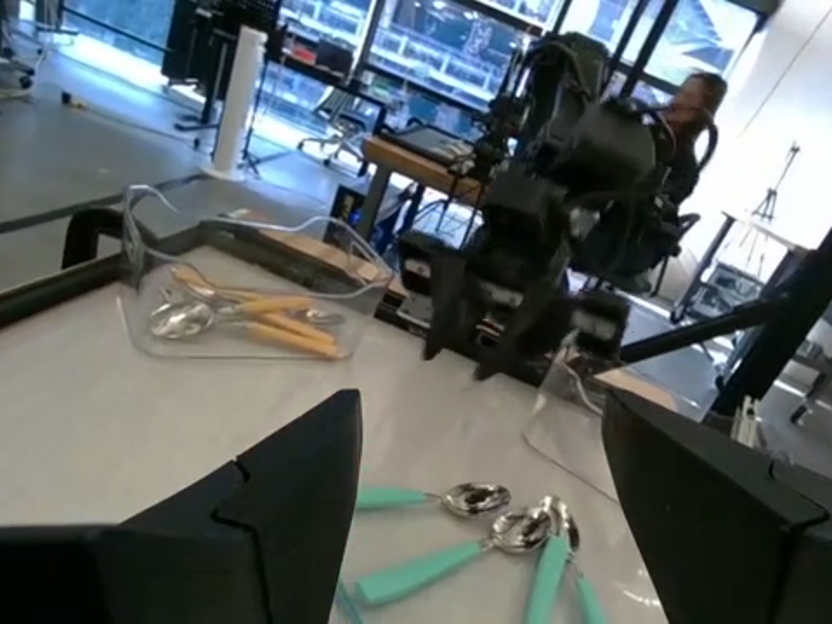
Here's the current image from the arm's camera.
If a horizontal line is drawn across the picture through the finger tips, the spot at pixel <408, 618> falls below it.
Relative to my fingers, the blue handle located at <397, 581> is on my left.
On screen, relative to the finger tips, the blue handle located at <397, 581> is lower.
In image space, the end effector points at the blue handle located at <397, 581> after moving down.
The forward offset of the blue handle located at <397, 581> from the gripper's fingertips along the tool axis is 19.3 centimetres.
